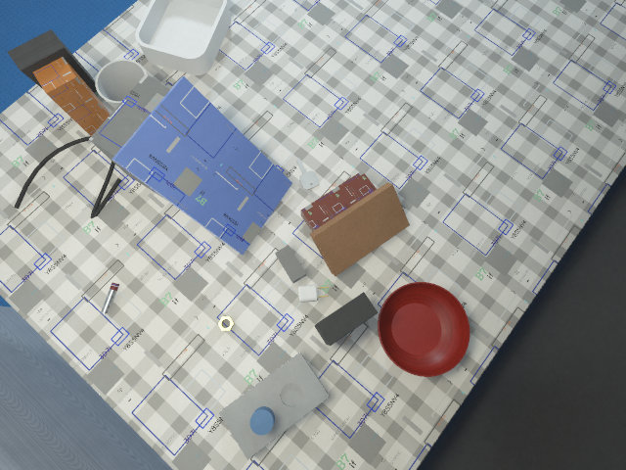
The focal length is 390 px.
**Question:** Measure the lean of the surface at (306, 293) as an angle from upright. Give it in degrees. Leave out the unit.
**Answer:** 90

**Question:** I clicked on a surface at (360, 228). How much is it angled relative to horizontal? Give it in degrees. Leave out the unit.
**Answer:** 37

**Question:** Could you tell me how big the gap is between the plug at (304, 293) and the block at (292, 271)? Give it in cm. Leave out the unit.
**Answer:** 1.0

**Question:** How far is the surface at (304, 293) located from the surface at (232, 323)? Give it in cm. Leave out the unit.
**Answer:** 11.1

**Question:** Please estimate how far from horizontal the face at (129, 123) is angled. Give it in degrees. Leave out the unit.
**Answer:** 0

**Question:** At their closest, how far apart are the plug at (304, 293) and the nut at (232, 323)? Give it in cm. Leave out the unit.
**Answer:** 9.9

